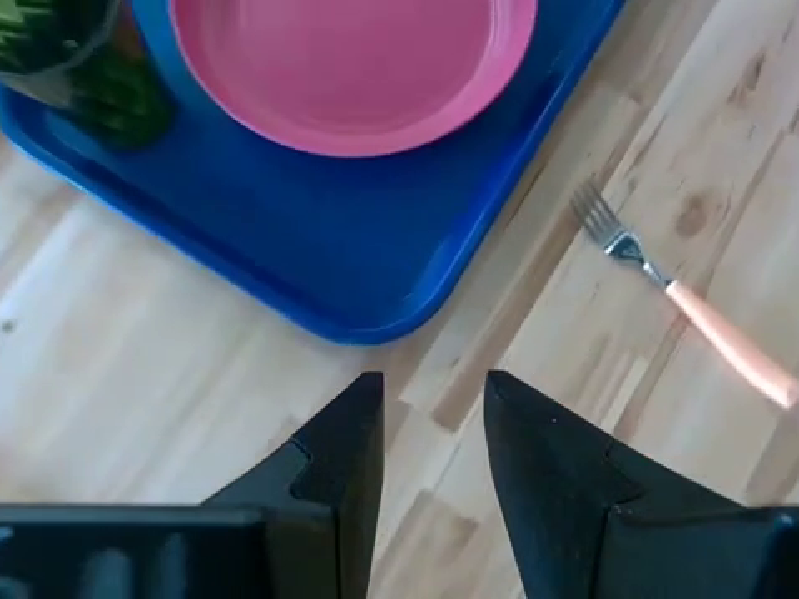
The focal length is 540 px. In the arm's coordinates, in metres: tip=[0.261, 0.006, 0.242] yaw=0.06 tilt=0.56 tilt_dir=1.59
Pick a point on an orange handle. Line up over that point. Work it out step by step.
Orange handle: pixel (763, 373)
Going straight down, the gripper lands at: (399, 412)
Gap right in the image ≈ 0.250 m
Gap up in the image ≈ 0.025 m
Image right, in the arm's axes = (cos(yaw), sin(yaw)) = (cos(0.06), sin(0.06)) = (0.998, 0.060)
Image up, in the arm's axes = (-sin(yaw), cos(yaw)) = (-0.060, 0.998)
Move = gap right × image right + gap up × image up = 0.250 × (0.998, 0.060) + 0.025 × (-0.060, 0.998) = (0.248, 0.040) m
New position = tip + move = (0.261, 0.006) + (0.248, 0.040) = (0.509, 0.046) m
Distance to move = √(0.248² + 0.040²) = 0.251 m
Lined up already (within 0.02 m)? 0.251 ≥ 0.02, so no
